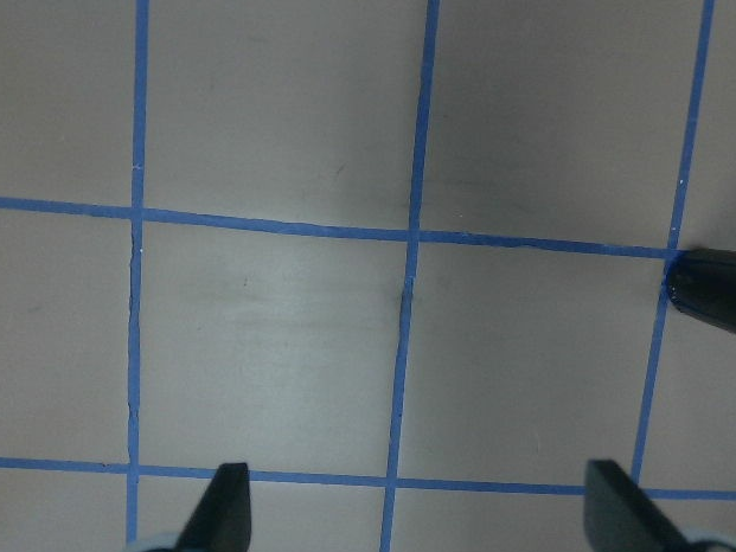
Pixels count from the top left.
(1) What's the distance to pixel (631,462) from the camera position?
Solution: 53.7 centimetres
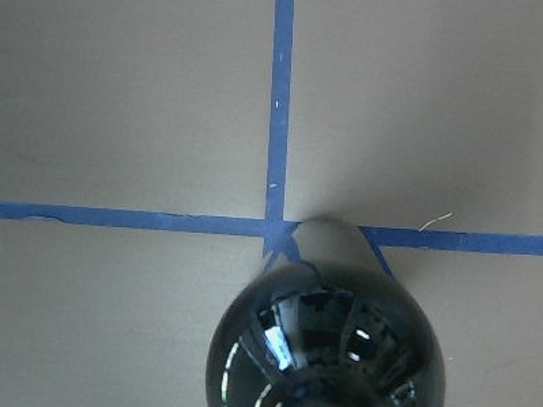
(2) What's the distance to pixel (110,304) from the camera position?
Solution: 36.3 centimetres
